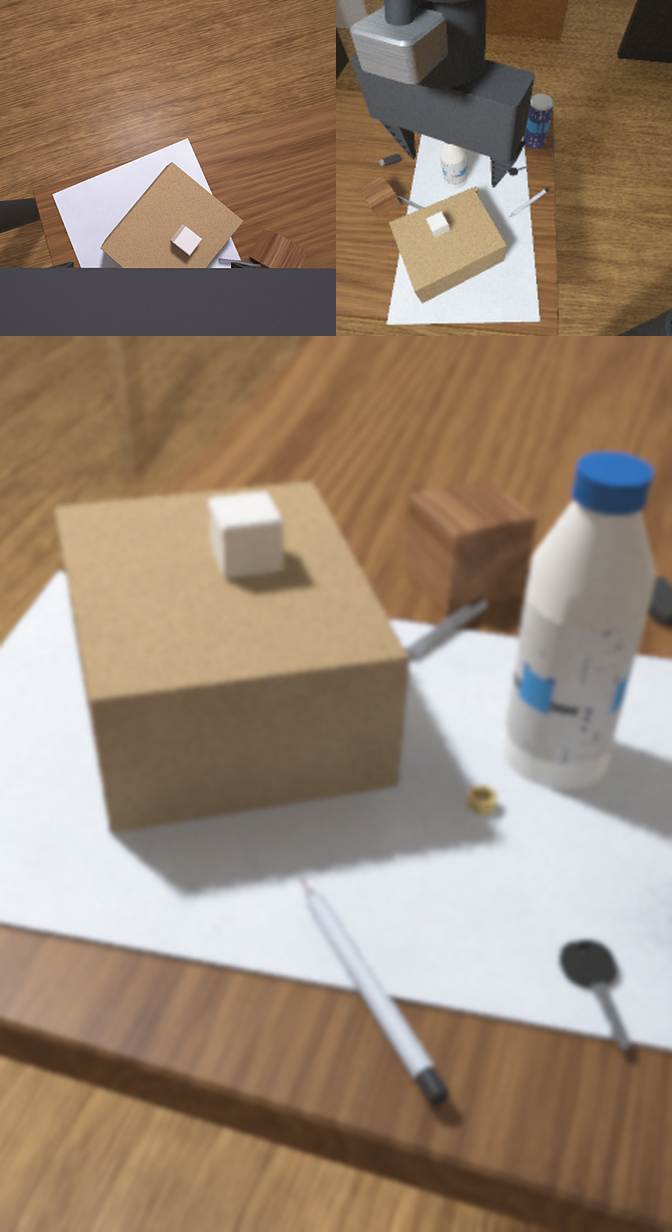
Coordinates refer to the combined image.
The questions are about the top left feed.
Query: Find the distance between the box near 164,220 and the camera.
Result: 15.4 inches or so.
Query: How much further from the camera does pixel 42,124 appear to be than the cube near 278,251?
Result: 29.2 inches.
Query: Say how far the block near 185,239 is from the cube near 278,251.
Result: Straight line: 6.4 inches.
Query: Guess how far the block near 185,239 is from the lens.
Result: I'd estimate 14.3 inches.
Query: How far from pixel 201,63 is the box near 164,220?
Result: Somewhere around 42.3 inches.
Query: How far away from the viewer does pixel 171,80 sit?
Result: 49.8 inches from the camera.
Query: What is the distance between the camera and pixel 201,63?
Result: It's 50.8 inches away.
Query: Check: pixel 34,159 nearer than 100 inches to camera?
Result: yes
